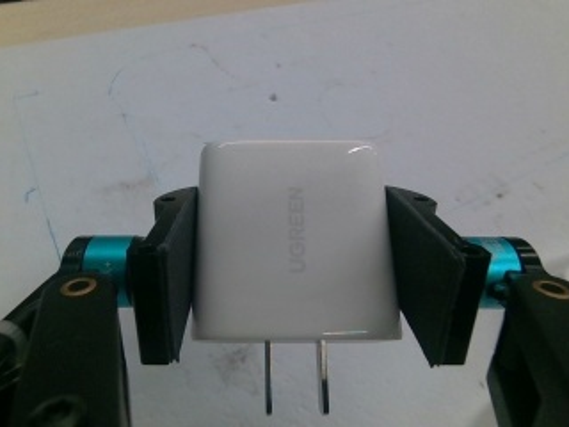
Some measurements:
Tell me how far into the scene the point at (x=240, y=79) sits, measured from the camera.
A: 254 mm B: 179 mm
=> A
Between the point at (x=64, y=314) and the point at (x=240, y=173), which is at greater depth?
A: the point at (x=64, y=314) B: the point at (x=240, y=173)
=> B
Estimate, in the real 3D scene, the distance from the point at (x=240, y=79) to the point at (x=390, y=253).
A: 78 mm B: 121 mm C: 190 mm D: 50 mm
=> C
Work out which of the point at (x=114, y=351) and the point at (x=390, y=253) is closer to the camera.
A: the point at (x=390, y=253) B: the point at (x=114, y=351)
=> B
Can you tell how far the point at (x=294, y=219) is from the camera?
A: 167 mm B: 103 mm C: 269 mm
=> B
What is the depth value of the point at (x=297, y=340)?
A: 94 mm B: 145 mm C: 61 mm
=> A
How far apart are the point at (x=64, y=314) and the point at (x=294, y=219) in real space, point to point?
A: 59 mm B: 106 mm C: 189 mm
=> A
